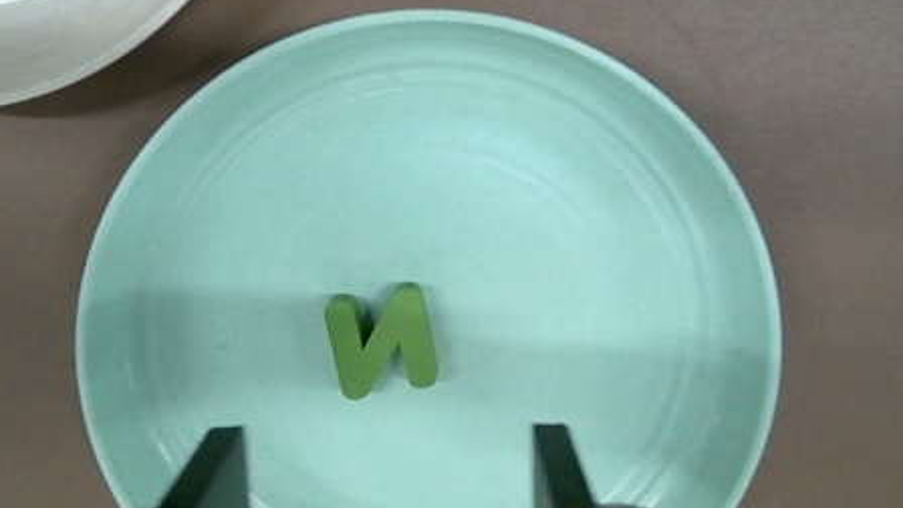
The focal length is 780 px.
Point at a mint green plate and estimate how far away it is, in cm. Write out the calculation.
Pixel: (637, 192)
Edges: (107, 485), (734, 178)
Size in the image = √((734 − 107)² + (485 − 178)²) = 698 px
Physical size ≈ 20.0 cm
Depth = focal length × physical size / size in the image = 780 × 20.0 / 698 = 22.3 cm
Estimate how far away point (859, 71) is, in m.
0.235
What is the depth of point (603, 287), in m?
0.239
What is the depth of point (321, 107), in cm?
22.7
